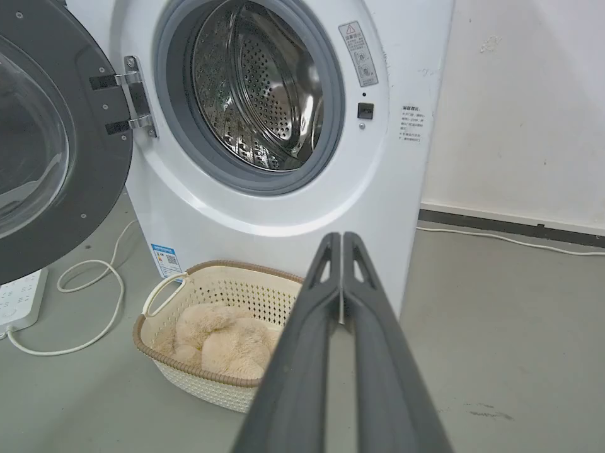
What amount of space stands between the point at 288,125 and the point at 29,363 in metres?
0.818

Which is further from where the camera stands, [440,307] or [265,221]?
[440,307]

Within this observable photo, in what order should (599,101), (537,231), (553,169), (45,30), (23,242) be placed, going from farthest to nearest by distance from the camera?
(537,231)
(553,169)
(599,101)
(23,242)
(45,30)

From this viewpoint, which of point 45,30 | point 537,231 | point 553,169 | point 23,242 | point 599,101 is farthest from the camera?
point 537,231

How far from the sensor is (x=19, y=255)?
1.702 feet

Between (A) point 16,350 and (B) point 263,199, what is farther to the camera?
(A) point 16,350

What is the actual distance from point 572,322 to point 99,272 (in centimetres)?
124.5

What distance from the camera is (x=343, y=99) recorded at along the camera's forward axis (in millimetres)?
447

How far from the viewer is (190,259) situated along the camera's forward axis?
29.63 inches

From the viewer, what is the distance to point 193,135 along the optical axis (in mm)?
606

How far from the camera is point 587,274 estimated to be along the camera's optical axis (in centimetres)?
78.0

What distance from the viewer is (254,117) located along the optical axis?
0.838 meters

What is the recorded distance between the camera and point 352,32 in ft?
1.285

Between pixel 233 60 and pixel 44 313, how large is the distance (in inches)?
30.13

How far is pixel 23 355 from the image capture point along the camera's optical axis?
708 millimetres

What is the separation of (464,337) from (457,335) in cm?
1.5

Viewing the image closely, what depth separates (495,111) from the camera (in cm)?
80.2

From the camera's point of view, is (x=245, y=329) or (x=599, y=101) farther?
(x=599, y=101)

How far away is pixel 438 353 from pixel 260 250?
43.7cm

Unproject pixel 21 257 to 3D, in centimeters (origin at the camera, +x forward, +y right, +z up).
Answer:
(52.3, -44.5, -5.0)

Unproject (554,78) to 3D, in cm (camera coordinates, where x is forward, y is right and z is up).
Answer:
(70.8, 64.2, 38.0)

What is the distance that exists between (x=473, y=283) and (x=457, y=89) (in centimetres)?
53.8

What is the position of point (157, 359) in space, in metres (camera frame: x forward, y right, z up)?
(0.503, -0.223, -0.207)
